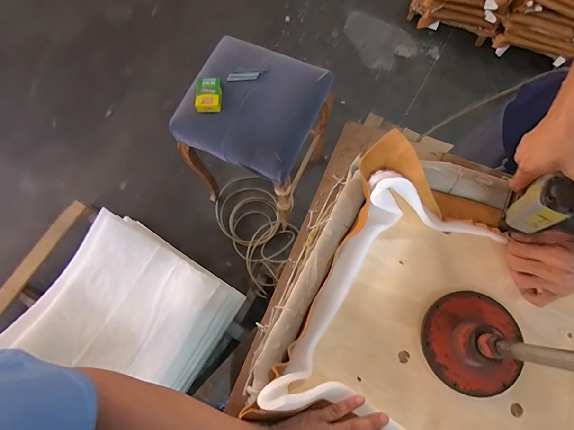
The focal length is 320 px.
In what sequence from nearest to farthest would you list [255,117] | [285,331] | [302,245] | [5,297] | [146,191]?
[285,331] < [302,245] < [255,117] < [5,297] < [146,191]

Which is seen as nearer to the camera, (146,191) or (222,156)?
(222,156)

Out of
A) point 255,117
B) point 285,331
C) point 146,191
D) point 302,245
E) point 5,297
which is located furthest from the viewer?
point 146,191

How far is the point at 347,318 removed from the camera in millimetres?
511

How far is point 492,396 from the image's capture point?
461mm

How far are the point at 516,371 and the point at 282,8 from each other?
211.2 cm

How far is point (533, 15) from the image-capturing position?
1.574 meters

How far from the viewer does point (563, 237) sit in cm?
47.2

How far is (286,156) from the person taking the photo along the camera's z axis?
3.374 feet

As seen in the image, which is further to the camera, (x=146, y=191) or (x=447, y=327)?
(x=146, y=191)

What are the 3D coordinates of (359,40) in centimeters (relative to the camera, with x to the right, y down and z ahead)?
(42.6, -102.6, 188.0)

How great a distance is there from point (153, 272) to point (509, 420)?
1.099m

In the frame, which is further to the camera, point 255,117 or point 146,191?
point 146,191

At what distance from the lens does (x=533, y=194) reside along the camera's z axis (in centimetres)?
42.1

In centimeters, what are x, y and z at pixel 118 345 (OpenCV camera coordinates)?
(-61.7, 47.8, 116.5)

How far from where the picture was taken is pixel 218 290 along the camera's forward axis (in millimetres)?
1138

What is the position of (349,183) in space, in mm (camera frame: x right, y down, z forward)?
(109, -56, 554)

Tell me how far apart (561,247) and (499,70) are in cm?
181.8

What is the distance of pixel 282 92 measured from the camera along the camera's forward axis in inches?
41.87

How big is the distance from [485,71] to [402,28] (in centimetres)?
55.0

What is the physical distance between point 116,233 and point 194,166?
399mm

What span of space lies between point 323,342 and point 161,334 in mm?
855

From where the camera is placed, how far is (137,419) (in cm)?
33.9
